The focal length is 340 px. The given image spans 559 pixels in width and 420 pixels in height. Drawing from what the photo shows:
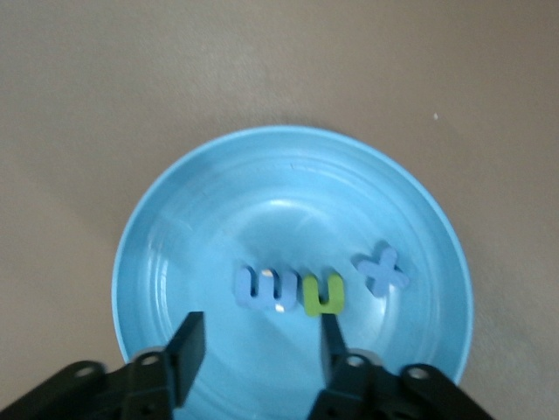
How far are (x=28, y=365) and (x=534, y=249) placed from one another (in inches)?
13.47

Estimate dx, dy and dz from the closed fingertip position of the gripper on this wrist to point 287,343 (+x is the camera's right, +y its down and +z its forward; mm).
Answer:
(14, 19, 47)

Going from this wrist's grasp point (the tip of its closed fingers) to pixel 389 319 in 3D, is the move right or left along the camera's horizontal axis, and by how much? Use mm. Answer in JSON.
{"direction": "right", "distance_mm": 74}

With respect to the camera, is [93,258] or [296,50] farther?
[93,258]

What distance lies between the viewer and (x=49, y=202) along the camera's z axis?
227mm

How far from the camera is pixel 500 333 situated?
0.200 m

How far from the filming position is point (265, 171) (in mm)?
195

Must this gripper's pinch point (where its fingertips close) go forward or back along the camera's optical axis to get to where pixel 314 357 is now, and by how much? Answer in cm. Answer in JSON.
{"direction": "forward", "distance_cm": 4.6}

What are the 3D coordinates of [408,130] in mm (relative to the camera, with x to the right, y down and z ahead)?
(73, -48, 195)

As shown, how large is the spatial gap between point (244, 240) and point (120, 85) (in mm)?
126

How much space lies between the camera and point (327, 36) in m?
0.196

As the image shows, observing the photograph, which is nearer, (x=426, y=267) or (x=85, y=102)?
(x=426, y=267)

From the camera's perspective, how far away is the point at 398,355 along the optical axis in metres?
0.199

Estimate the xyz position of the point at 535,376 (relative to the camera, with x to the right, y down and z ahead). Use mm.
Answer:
(151, 97, 200)

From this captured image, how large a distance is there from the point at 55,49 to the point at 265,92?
14.1 centimetres

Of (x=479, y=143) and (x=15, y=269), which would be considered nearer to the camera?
(x=479, y=143)

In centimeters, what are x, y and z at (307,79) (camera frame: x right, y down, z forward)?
(1.5, -7.9, 19.9)

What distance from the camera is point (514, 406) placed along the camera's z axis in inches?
7.99

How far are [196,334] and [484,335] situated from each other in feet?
0.554

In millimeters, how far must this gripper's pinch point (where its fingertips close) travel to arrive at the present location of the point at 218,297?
58

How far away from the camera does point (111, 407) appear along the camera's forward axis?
0.103 m

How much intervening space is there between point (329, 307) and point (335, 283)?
1.4cm

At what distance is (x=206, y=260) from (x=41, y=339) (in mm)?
140

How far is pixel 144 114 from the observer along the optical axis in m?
0.213

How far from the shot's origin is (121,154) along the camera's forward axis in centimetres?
21.7
